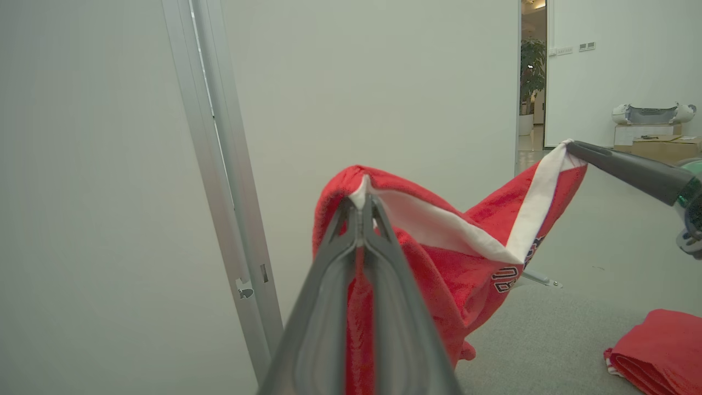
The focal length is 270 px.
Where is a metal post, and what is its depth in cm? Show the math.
Pixel: (219, 164)
Opposite edges: (205, 193), (254, 183)
Span in pixels = sqrt((254 - 205)^2 + (193 - 183)^2) = 50 px
Physical span: about 7.5 cm
Depth = focal length * physical span / span in pixels = 270 * 7.5 / 50 = 40.5 cm
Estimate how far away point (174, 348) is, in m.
0.381
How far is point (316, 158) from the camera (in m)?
0.507
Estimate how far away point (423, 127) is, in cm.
68.0
